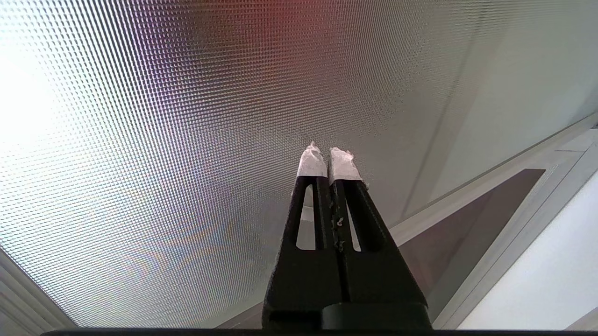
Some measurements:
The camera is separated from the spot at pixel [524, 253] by 54.8 cm.
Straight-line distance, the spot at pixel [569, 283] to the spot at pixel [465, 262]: 15.1 cm.
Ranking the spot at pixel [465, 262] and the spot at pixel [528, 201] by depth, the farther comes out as the spot at pixel [465, 262].
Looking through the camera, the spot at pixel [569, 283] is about 47.5 cm away.
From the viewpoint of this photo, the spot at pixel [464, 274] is 60.9 cm away.
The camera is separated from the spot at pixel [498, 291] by 61.8 cm.
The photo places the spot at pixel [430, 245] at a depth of 54.7 cm.
